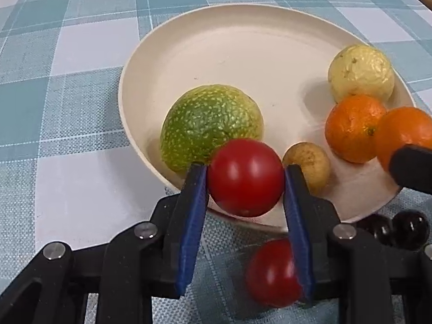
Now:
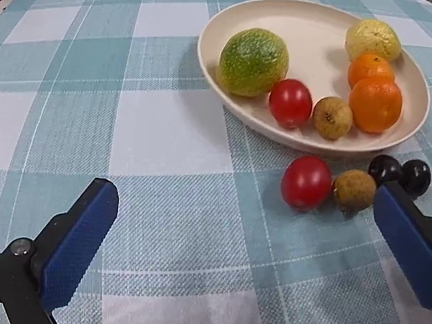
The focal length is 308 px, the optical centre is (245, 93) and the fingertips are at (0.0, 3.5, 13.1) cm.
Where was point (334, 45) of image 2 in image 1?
[296, 59]
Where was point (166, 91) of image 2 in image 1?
[89, 154]
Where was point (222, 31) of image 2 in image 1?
[154, 59]
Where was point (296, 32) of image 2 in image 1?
[249, 47]
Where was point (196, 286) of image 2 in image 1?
out of view
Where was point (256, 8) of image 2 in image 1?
[198, 21]
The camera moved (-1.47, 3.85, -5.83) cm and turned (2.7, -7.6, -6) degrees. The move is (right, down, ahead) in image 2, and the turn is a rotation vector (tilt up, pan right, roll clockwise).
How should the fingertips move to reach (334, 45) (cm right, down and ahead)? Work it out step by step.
In image 1: (296, 59)
Lens distortion: small
With the camera's turn undone = (296, 59) rotated by (-2.7, 7.6, 6) degrees = (341, 81)
Shift in y = 81 - 45 = 36 px
Pixels from centre = 81 - 93 = -12 px
Depth = (focal length * move down - pixels from centre * move ahead) / shift = (308 * 3.85 - (-12) * (-5.83)) / 36 = (1185.8 - 69.96) / 36 = 1115.84 / 36 = 31.0 cm
Right of the camera: about 9.3 cm
Down from the camera: about -5.0 cm
From the fingertips = (right, down, depth) - fingertips = (9.3, -5.0, 31.0) - (0.0, 3.5, 13.1) = (9.3, -8.5, 17.9) cm
Between the fingers? no
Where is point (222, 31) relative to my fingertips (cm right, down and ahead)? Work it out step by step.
In image 1: (154, 59)
Lens distortion: small
With the camera's turn undone = (154, 59) rotated by (-2.7, 7.6, 6) degrees = (200, 67)
Shift in y = 67 - 31 = 36 px
Pixels from centre = 67 - 93 = -26 px
Depth = (focal length * move down - pixels from centre * move ahead) / shift = (308 * 3.85 - (-26) * (-5.83)) / 36 = (1185.8 - 151.58) / 36 = 1034.22 / 36 = 28.7 cm
Right of the camera = (x - centre x) * depth / focal length = (222 - 245) * 28.7 / 308 = -2.1 cm
Down from the camera = (y - centre y) * depth / focal length = (31 - 93) * 28.7 / 308 = -5.8 cm
From the fingertips = (right, down, depth) - fingertips = (-2.1, -5.8, 28.7) - (0.0, 3.5, 13.1) = (-2.1, -9.3, 15.6) cm
Between the fingers? no
